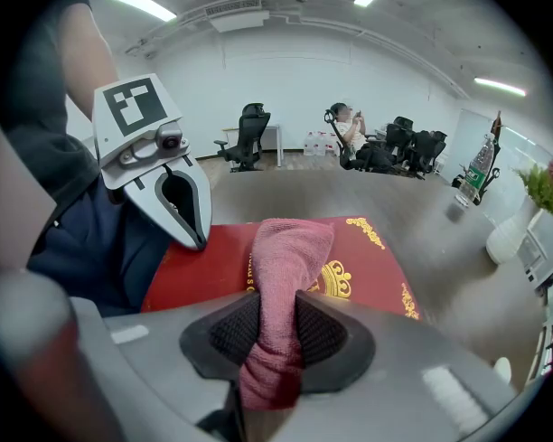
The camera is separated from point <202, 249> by 14.8 cm.
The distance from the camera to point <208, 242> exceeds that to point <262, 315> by 6.7 cm.
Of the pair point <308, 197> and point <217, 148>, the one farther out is point <217, 148>.
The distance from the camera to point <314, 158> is 271.5 cm.
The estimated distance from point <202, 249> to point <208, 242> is 1.2 cm.
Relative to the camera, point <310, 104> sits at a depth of 229.3 cm.
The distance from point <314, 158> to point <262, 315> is 309.0 cm.
